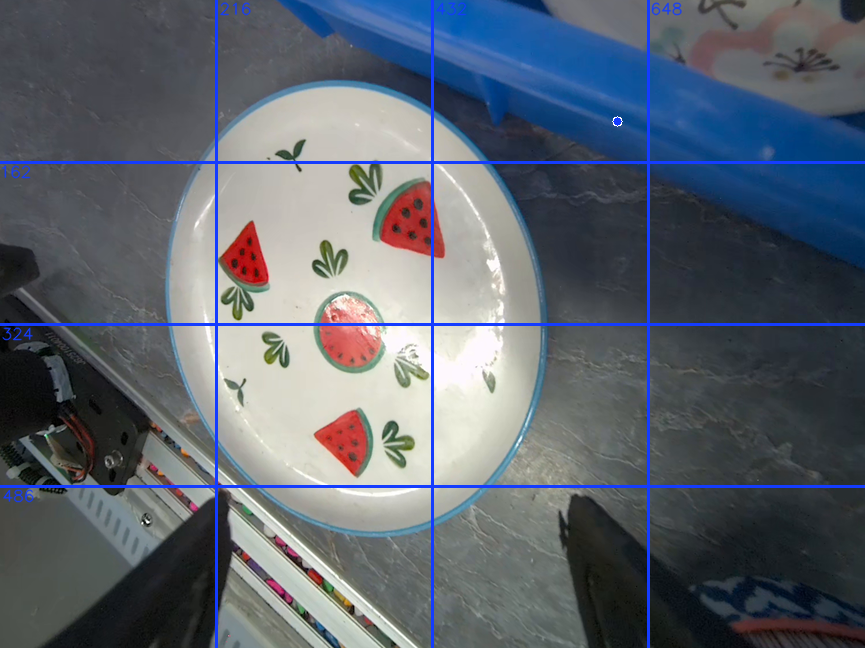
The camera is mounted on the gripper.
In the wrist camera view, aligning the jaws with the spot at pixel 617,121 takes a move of 5.2 centimeters to the right and 8.1 centimeters up.
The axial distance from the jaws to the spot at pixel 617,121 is 3.5 centimeters.
